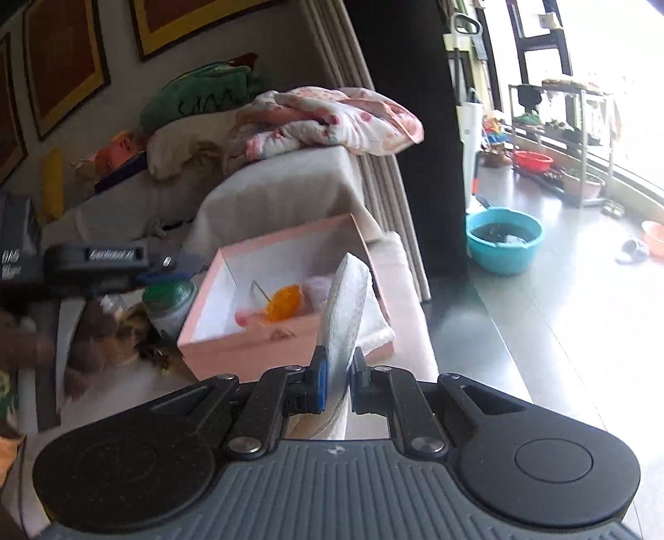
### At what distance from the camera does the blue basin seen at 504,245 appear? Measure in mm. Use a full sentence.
In camera coordinates, the blue basin seen at 504,245 has a depth of 1050 mm.

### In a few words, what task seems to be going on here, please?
Moving soft items with grippers

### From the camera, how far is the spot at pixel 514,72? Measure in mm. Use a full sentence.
The camera is separated from the spot at pixel 514,72 by 2158 mm.

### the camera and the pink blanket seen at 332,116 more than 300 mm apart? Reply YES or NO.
YES.

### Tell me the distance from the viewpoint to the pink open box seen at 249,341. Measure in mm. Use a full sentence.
The estimated depth of the pink open box seen at 249,341 from the camera is 264 mm.

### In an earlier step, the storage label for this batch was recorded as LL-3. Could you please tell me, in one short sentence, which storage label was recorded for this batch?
The recorded storage label was LL-3.

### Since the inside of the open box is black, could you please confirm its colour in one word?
White

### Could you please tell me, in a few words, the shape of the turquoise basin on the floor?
Round and bowl-like

